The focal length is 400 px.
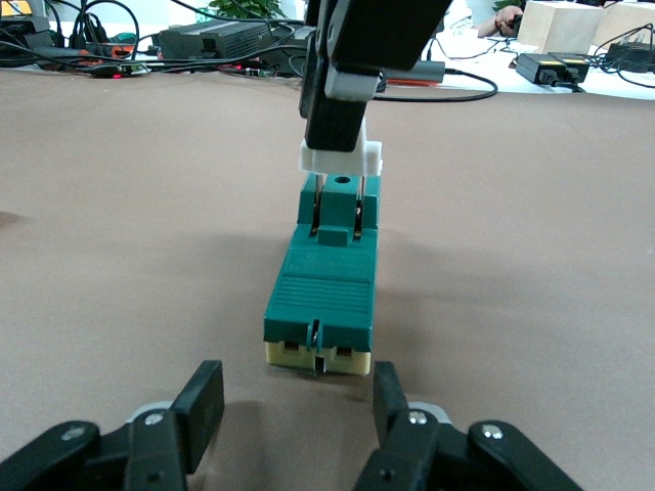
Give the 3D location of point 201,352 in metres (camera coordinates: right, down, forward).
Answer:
(-0.058, 0.046, 0.176)

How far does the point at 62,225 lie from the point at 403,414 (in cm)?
25.5

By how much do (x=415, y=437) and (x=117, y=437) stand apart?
83 mm

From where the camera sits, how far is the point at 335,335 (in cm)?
15.3

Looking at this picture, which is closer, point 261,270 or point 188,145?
point 261,270

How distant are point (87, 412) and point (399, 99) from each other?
48.8 centimetres

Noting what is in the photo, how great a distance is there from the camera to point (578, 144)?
1.300 ft

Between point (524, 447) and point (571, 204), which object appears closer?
point (524, 447)

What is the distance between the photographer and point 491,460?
9.6 cm

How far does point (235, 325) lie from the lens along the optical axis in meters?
0.190

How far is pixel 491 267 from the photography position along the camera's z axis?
22.9 centimetres

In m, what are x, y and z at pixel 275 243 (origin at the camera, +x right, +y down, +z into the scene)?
(-0.034, -0.004, 0.246)

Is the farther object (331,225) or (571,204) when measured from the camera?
(571,204)

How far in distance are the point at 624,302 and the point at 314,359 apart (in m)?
0.167

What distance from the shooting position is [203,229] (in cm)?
26.0

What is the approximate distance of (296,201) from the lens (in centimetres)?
29.4

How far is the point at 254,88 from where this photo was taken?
22.35 inches

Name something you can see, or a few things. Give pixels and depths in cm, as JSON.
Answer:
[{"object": "dark-green load switch", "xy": [322, 292], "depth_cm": 16.6}]
